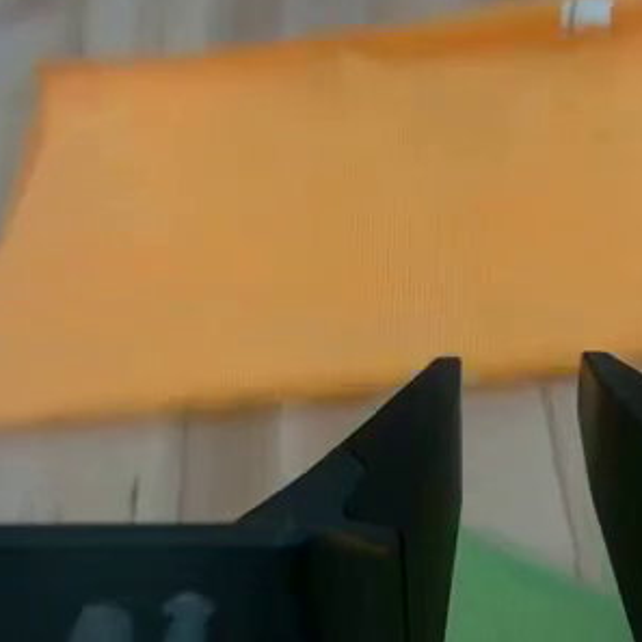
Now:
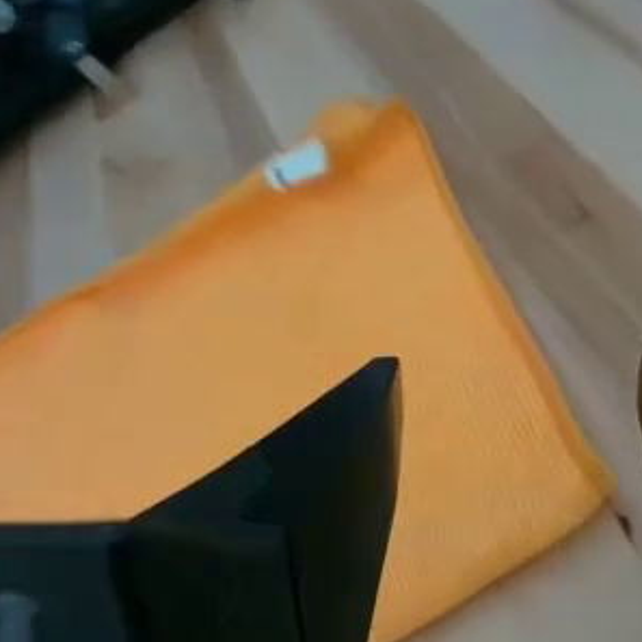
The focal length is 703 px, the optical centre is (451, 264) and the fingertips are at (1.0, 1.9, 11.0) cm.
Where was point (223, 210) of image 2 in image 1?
[504, 25]
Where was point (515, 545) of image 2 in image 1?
out of view
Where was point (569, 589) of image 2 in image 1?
out of view
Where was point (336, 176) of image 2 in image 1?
[609, 31]
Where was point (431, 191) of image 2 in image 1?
out of view
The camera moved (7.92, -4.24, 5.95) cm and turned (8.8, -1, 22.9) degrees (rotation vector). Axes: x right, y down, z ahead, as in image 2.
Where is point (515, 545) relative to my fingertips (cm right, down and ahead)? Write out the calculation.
Match in image 1: out of view, so can't triangulate
Estimated depth ~ 16.6 cm
Right of the camera = (x - centre x) * depth / focal length = (515 - 451) * 16.6 / 703 = 1.5 cm
Down from the camera = (y - centre y) * depth / focal length = (545 - 264) * 16.6 / 703 = 6.6 cm
Offset = (right, down, depth) - fingertips = (1.5, 6.6, 16.6) - (1.0, 1.9, 11.0) = (0.5, 4.7, 5.6) cm
Between the fingers? no
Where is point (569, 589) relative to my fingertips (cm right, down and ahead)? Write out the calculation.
Match in image 1: out of view, so can't triangulate
Estimated depth ~ 15.7 cm
Right of the camera = (x - centre x) * depth / focal length = (569 - 451) * 15.7 / 703 = 2.6 cm
Down from the camera = (y - centre y) * depth / focal length = (589 - 264) * 15.7 / 703 = 7.3 cm
Offset = (right, down, depth) - fingertips = (2.6, 7.3, 15.7) - (1.0, 1.9, 11.0) = (1.6, 5.4, 4.7) cm
Between the fingers? no
